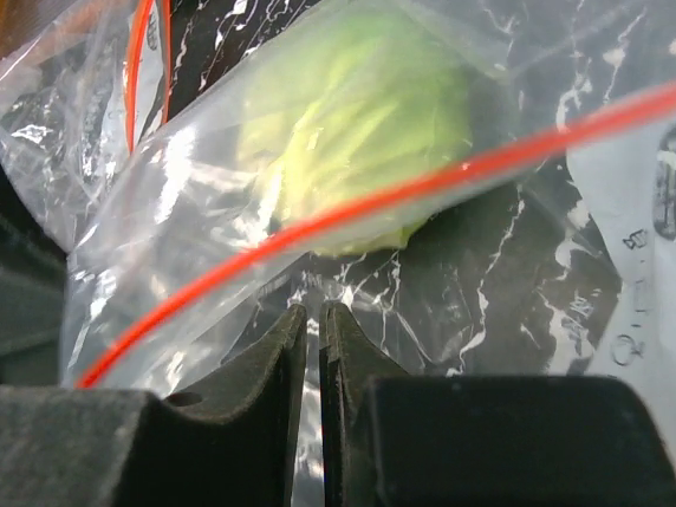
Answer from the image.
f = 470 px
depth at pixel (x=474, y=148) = 8.5 inches
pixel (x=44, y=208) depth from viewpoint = 15.6 inches
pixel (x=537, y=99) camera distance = 8.2 inches
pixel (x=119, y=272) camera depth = 7.2 inches
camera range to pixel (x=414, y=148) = 7.1 inches
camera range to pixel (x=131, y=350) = 7.1 inches
